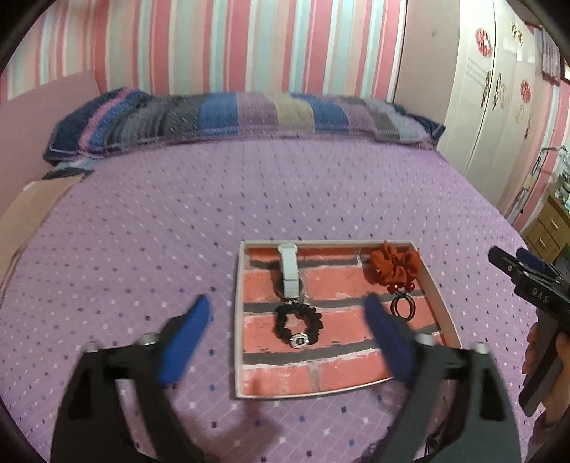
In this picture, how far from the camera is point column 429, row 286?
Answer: Somewhere near 33.0 centimetres.
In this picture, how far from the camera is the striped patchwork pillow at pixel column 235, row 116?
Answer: Somewhere near 79.8 centimetres.
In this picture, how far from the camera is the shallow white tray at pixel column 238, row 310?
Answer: Somewhere near 27.0 centimetres.
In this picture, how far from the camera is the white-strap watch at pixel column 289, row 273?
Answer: Somewhere near 31.6 centimetres.
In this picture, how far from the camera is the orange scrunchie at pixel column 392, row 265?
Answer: Somewhere near 33.6 centimetres.
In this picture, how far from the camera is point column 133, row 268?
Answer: Somewhere near 33.5 centimetres.
